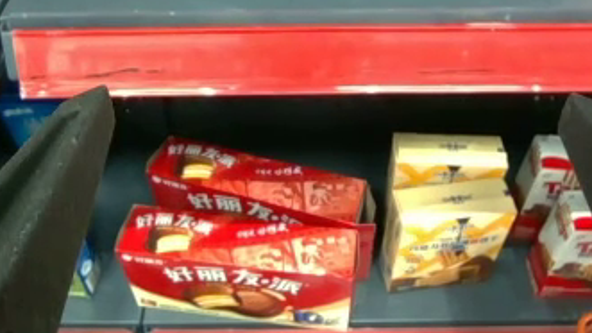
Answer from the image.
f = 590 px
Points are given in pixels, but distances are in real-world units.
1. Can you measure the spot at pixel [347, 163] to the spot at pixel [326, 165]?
1.1 inches
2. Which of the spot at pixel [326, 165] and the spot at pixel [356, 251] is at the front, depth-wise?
The spot at pixel [356, 251]
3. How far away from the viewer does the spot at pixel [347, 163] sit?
30.2 inches
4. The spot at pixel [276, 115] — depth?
31.8 inches
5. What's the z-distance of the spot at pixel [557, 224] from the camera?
27.8 inches
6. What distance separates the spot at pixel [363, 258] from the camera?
27.0 inches
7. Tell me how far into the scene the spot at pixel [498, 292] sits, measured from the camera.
28.1 inches
